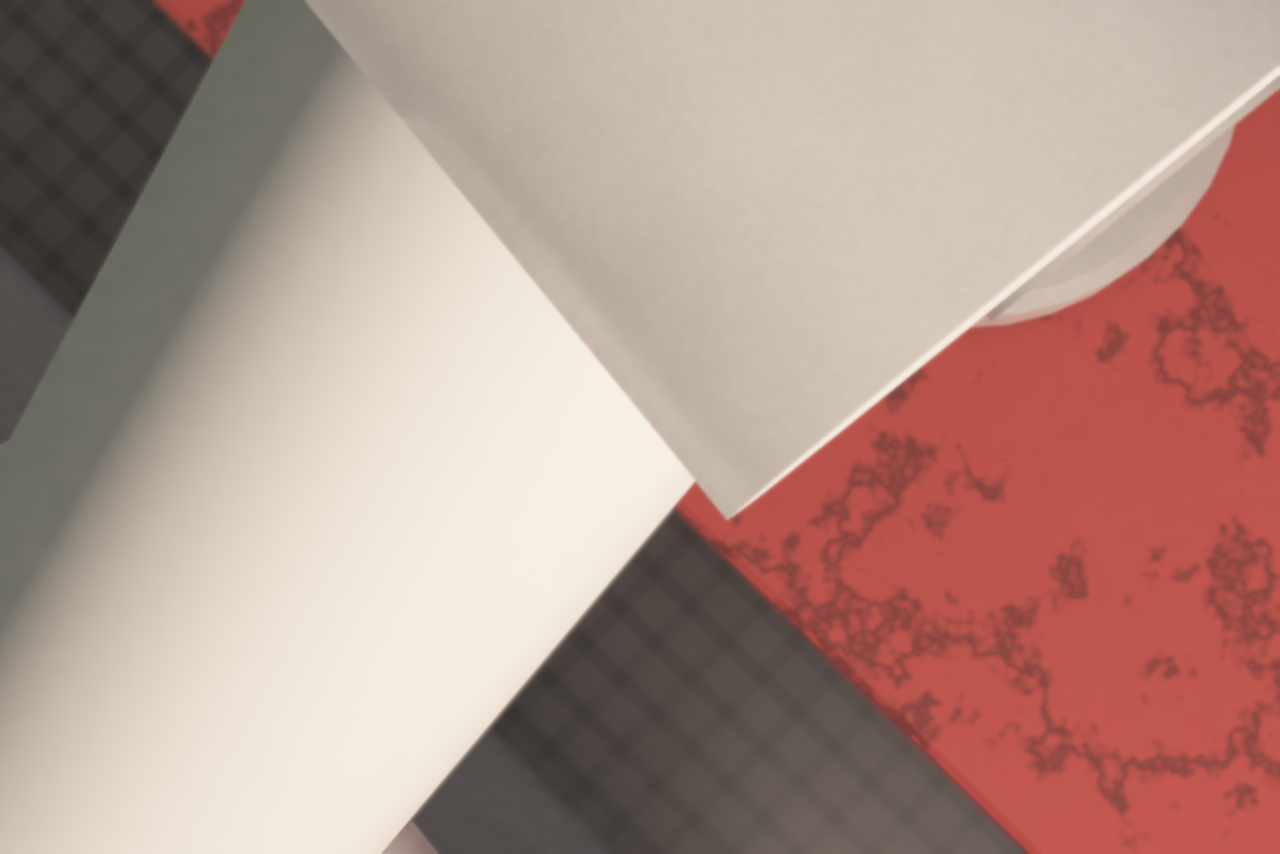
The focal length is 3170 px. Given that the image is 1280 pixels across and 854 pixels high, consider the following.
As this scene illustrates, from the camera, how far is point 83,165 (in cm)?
161.6

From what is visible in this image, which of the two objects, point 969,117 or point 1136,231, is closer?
point 969,117

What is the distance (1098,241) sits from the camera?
712mm

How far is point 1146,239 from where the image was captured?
713 millimetres

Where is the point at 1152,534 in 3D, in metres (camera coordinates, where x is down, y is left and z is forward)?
(0.025, -0.120, 0.743)

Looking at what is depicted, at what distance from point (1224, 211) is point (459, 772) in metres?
0.553

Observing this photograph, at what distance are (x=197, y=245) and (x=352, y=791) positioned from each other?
0.278ft

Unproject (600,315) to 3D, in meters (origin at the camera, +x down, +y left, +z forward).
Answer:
(-0.010, 0.004, 0.290)

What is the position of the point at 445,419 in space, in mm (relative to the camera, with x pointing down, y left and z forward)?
(-1, 20, 325)

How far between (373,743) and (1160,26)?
6.24 inches

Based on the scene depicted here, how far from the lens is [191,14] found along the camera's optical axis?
75.0cm

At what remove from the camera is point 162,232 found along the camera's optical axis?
0.344 meters

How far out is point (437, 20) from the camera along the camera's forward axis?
27.9cm

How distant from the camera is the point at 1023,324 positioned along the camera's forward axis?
746 mm

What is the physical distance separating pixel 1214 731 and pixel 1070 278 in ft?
0.375

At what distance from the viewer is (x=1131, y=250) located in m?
0.712

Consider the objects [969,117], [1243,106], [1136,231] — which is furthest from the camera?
[1136,231]

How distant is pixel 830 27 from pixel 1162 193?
464 millimetres

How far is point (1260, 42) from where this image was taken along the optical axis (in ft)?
0.842

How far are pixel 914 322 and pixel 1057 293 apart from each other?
1.497ft

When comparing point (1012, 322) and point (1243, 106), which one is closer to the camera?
point (1243, 106)

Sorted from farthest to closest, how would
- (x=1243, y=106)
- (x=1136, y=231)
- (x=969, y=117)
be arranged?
(x=1136, y=231)
(x=1243, y=106)
(x=969, y=117)
